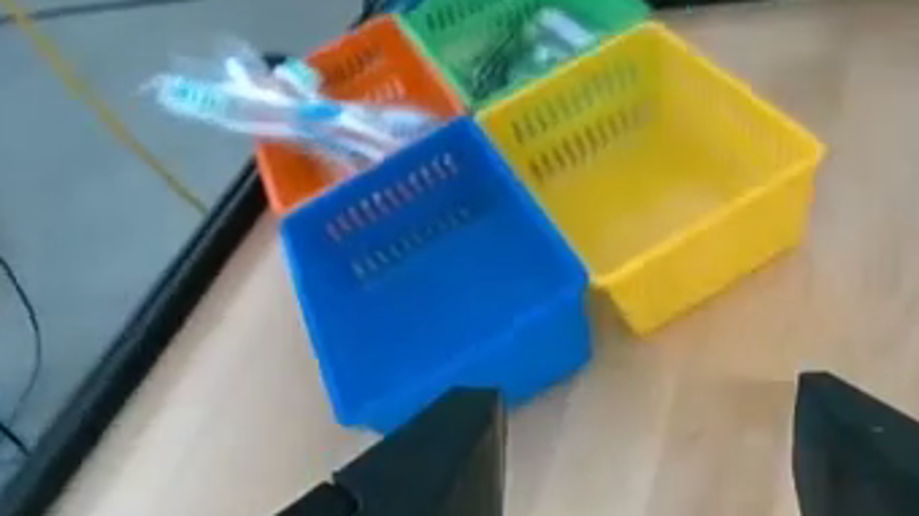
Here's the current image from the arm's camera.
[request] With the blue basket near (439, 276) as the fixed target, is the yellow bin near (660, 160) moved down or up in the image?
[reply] Down.
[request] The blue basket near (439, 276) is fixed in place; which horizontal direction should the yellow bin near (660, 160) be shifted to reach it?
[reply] Left.
